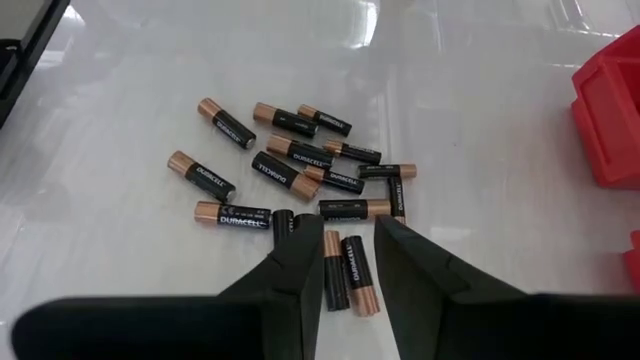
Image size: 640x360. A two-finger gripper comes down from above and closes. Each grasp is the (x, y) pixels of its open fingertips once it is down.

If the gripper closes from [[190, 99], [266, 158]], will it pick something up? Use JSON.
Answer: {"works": false, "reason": "blocked"}

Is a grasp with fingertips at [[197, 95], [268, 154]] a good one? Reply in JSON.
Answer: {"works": false, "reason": "blocked"}

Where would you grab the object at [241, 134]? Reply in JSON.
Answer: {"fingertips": [[213, 141], [239, 113]]}

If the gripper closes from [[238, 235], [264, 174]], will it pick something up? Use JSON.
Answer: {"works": false, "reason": "blocked"}

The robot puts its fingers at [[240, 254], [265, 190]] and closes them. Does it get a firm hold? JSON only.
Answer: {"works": true}

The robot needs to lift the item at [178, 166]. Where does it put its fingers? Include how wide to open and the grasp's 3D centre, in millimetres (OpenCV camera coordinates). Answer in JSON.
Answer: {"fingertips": [[191, 231], [229, 174]], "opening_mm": 46, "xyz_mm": [-71, 16, 218]}

